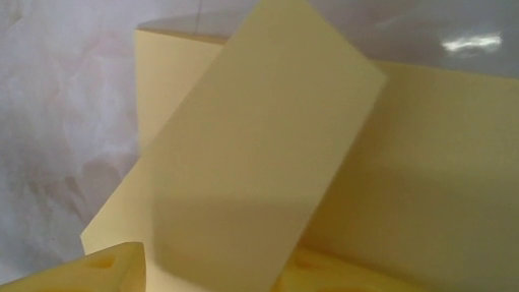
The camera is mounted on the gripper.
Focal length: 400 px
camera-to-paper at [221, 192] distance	81mm
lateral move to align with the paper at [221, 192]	right 3mm
